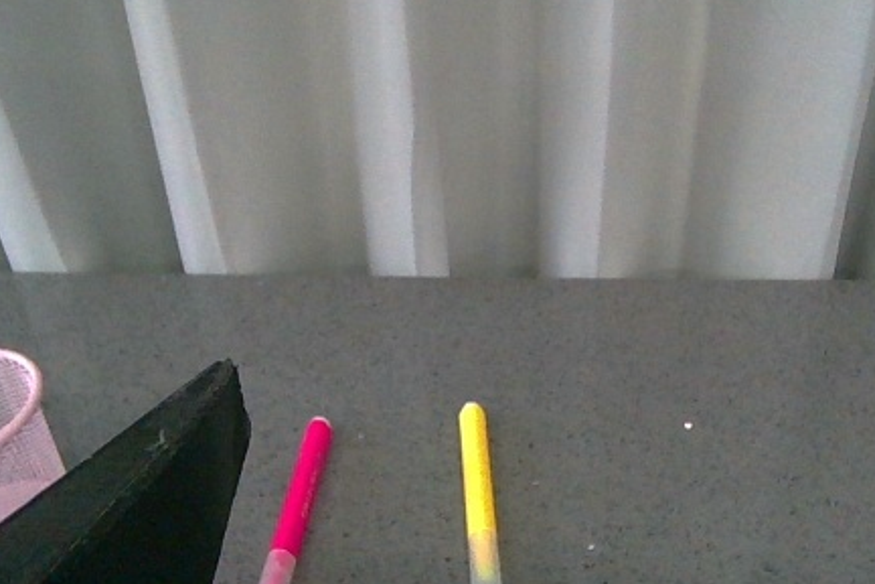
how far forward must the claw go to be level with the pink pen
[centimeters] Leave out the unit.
20.6
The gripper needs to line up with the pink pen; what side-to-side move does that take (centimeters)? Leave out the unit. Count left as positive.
11.7
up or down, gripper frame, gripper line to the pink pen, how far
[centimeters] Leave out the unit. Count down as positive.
28.8
